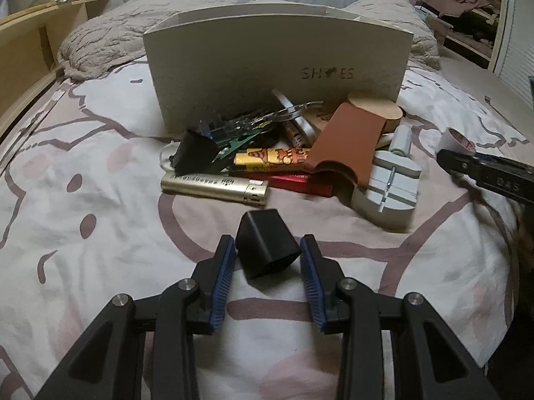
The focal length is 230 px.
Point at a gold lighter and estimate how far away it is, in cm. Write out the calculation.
Location: (238, 189)
Edge pixels: (212, 198), (215, 175)
Span in pixels = √((215 − 212)² + (198 − 175)²) = 23 px
Real span ≈ 1.6 cm
Distance from the camera = focal length × real span ÷ span in pixels = 230 × 1.6 ÷ 23 = 16.0 cm
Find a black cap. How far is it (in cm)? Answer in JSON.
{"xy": [267, 246], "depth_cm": 10.3}
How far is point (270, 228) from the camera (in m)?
0.112
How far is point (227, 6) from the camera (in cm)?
32.7
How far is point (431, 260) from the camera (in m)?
0.113
